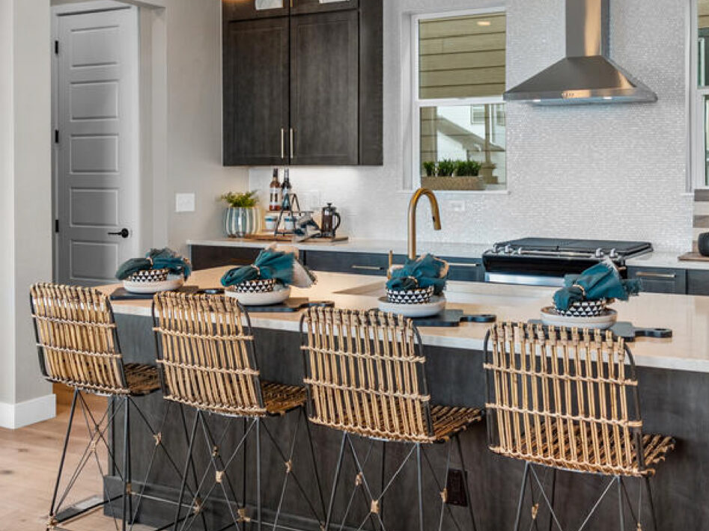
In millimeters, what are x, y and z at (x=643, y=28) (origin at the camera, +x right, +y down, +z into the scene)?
(1610, -1324, 4741)

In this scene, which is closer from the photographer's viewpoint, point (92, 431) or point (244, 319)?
point (244, 319)

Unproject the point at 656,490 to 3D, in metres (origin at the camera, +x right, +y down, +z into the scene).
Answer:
(0.83, 0.62, 2.41)

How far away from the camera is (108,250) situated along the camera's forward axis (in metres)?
5.91

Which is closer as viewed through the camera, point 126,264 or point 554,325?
point 554,325

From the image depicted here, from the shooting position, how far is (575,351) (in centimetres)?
212

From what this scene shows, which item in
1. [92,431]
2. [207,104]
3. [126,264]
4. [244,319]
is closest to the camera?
[244,319]

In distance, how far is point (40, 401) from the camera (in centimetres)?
494

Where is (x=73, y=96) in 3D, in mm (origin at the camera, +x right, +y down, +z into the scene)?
(-1863, -1136, 6086)

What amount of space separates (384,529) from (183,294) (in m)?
0.97

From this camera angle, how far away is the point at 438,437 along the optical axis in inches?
94.8

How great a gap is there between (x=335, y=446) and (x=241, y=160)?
338 centimetres

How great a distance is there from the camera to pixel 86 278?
6076 mm

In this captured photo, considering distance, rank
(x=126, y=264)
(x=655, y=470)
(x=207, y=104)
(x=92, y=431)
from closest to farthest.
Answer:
(x=655, y=470), (x=126, y=264), (x=92, y=431), (x=207, y=104)

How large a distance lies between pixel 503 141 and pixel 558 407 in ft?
11.2

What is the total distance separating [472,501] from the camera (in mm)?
2715

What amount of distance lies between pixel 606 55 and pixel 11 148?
3.19 meters

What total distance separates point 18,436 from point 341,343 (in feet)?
9.27

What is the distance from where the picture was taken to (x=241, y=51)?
19.4 feet

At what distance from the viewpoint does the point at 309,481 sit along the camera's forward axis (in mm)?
3058

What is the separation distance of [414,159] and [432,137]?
0.18m

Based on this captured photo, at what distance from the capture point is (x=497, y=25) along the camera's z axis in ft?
17.5
